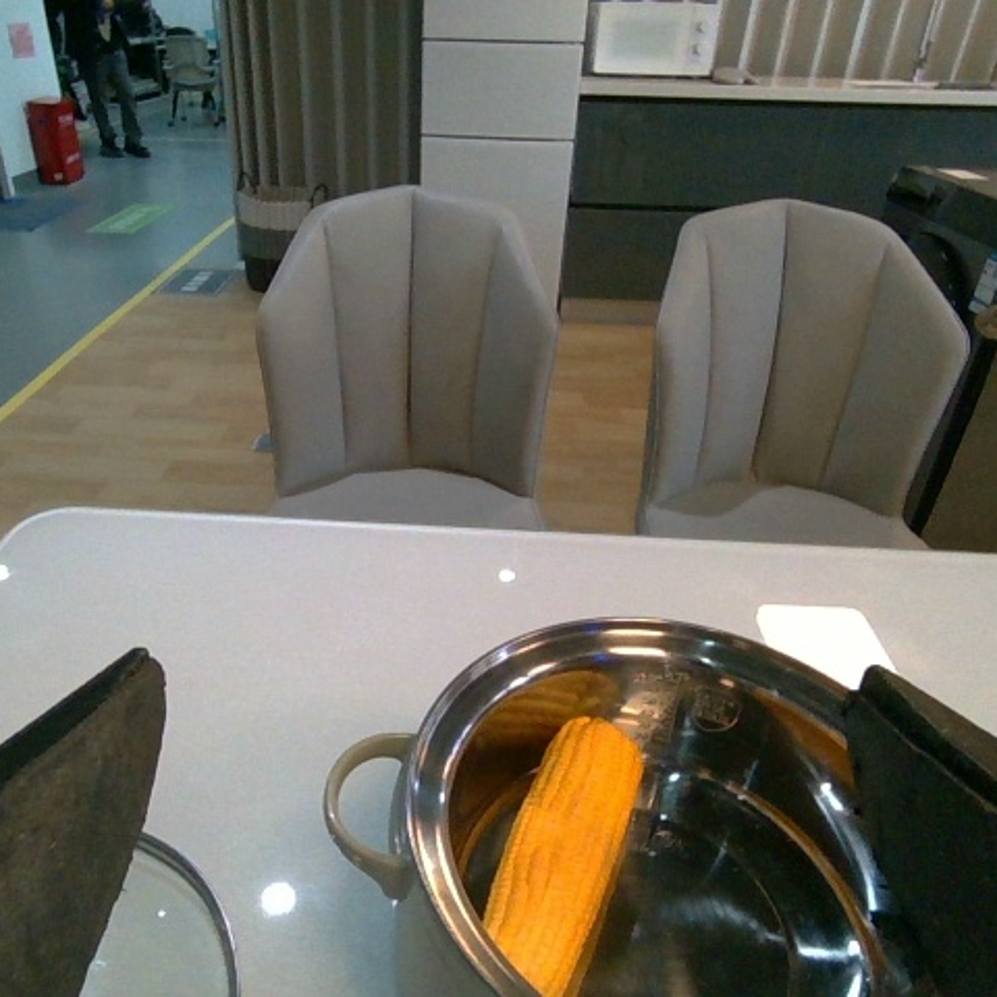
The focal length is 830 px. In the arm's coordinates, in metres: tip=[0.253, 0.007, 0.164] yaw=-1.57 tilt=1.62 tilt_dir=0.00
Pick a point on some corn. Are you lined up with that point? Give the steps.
Corn: pixel (561, 854)
Spot straight below the gripper: below the picture
Offset right in the picture: about 0.060 m
Offset up in the picture: about 0.182 m
Picture right, in the arm's axes = (cos(yaw), sin(yaw)) = (cos(-1.57), sin(-1.57)) = (0.001, -1.000)
Picture up, in the arm's axes = (-sin(yaw), cos(yaw)) = (1.000, 0.001)
Move = offset right * picture right + offset up * picture up = 0.060 * (0.001, -1.000) + 0.182 * (1.000, 0.001) = (0.182, -0.060) m
Target = tip + move = (0.253, 0.007) + (0.182, -0.060) = (0.435, -0.053) m
Distance to move = sqrt(0.182^2 + (-0.060)^2) = 0.192 m
Lined up (within 0.02 m)? 0.192 >= 0.02, so no
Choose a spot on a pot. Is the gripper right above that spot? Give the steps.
Pot: pixel (647, 688)
Spot straight below the gripper: below the picture
Offset right in the picture: about 0.114 m
Offset up in the picture: about 0.264 m
Picture right, in the arm's axes = (cos(yaw), sin(yaw)) = (cos(-1.57), sin(-1.57)) = (0.001, -1.000)
Picture up, in the arm's axes = (-sin(yaw), cos(yaw)) = (1.000, 0.001)
Move = offset right * picture right + offset up * picture up = 0.114 * (0.001, -1.000) + 0.264 * (1.000, 0.001) = (0.264, -0.114) m
Target = tip + move = (0.253, 0.007) + (0.264, -0.114) = (0.517, -0.107) m
Distance to move = sqrt(0.264^2 + (-0.114)^2) = 0.288 m
Lined up (within 0.02 m)? 0.288 >= 0.02, so no
